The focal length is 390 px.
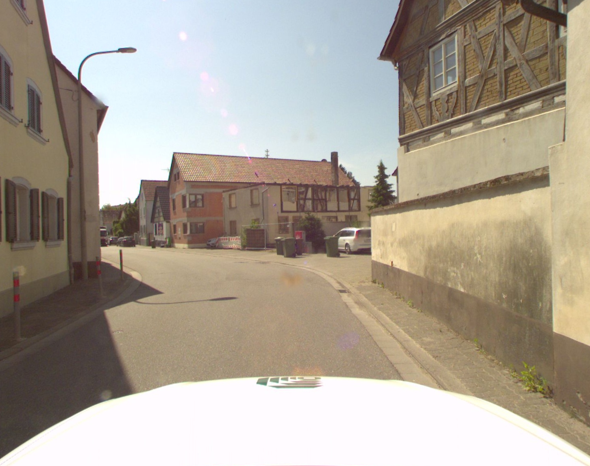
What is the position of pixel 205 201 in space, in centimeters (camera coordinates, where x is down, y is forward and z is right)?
(-331, 4170, -956)

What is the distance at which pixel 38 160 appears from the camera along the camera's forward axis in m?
9.51

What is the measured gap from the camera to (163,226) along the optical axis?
50008mm

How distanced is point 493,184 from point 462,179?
17.0ft

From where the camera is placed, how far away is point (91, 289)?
1050 centimetres

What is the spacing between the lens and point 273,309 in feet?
24.5

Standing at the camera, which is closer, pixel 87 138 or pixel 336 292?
pixel 336 292

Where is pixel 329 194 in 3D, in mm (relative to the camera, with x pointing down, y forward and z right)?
(-3639, 37237, 3148)

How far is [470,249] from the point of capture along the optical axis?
501cm

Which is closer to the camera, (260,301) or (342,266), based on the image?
(260,301)

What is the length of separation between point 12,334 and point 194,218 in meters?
35.8

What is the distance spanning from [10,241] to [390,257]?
8033 millimetres

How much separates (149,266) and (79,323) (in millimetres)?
11287

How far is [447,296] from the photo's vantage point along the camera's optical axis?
573cm

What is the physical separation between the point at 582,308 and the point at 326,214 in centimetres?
3271

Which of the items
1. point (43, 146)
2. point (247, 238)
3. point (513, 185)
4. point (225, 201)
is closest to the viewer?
point (513, 185)

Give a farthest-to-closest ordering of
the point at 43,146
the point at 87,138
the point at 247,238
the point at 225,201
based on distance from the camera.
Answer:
the point at 225,201 → the point at 247,238 → the point at 87,138 → the point at 43,146

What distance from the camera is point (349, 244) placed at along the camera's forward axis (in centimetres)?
2235

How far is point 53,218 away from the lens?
10.9 metres

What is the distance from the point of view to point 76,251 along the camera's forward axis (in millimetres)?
13184

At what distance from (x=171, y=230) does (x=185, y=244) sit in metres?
6.66

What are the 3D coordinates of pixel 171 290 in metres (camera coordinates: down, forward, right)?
(1.49, 10.43, -3.30)

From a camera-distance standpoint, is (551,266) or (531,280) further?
(531,280)
